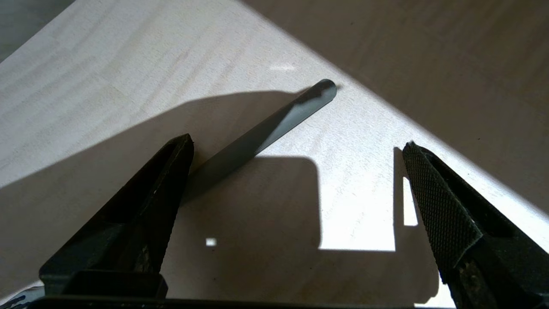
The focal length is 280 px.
> Find the distance between the grey handle located at (265, 127) and the camera. A rough figure will do.
Roughly 14 centimeters from the viewpoint.
> How much is the distance from the grey handle located at (265, 127) to the point at (382, 243)? A rough figure will do.
Looks like 8 centimeters.
> Compare the point at (138, 264) with the point at (28, 172): which one is closer to the camera?
The point at (138, 264) is nearer the lens.
> Along the viewing direction, how far away is the point at (47, 108)? A rough figure will do.
14 centimeters from the camera.
> the depth at the point at (382, 243)? A rough figure will do.
It's 13 centimeters away.
